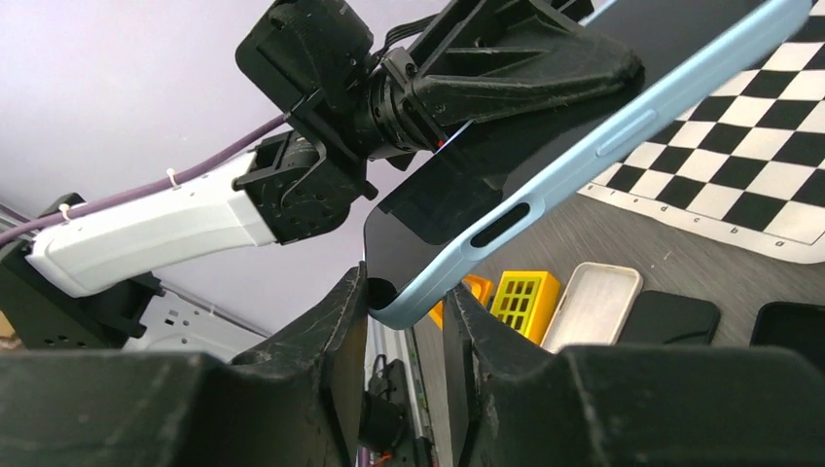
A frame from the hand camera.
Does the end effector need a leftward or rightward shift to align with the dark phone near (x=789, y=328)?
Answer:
Right
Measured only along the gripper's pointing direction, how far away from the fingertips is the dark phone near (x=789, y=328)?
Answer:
6.6 cm
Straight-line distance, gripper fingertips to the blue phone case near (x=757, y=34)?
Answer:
12.0 cm
